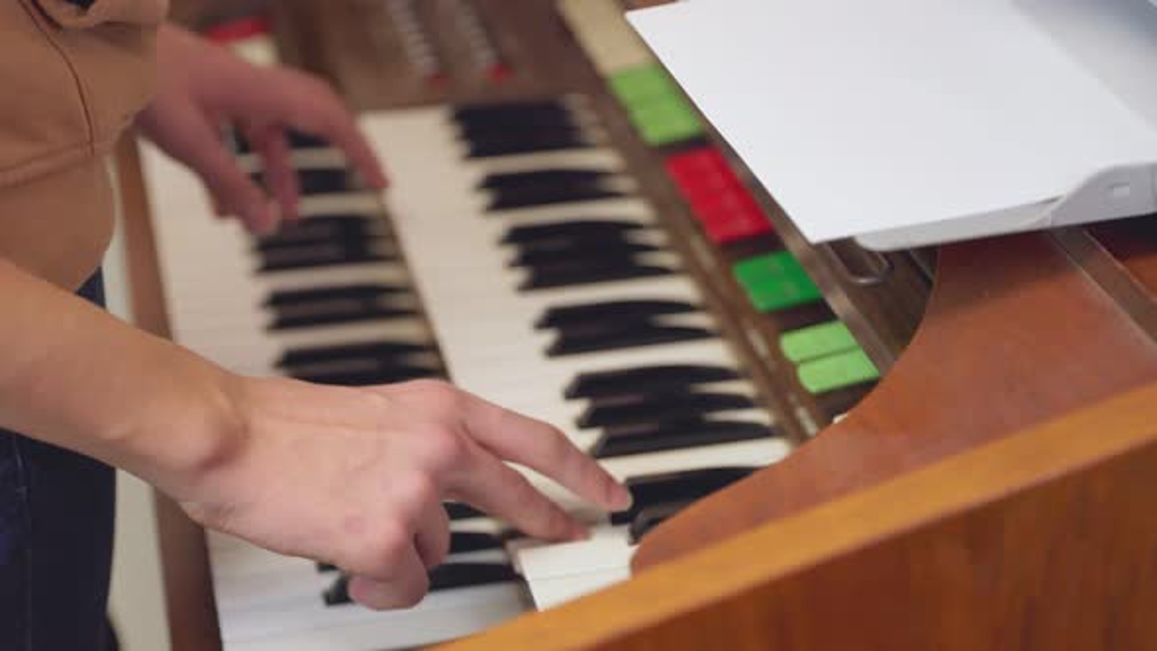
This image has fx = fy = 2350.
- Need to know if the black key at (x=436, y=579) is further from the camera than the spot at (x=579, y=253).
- nope
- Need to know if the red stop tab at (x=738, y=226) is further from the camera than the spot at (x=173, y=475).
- yep
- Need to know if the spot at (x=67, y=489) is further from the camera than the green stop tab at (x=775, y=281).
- nope
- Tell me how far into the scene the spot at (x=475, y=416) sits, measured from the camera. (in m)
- 0.798 meters
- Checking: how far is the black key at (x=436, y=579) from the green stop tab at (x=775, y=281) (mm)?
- 195 millimeters
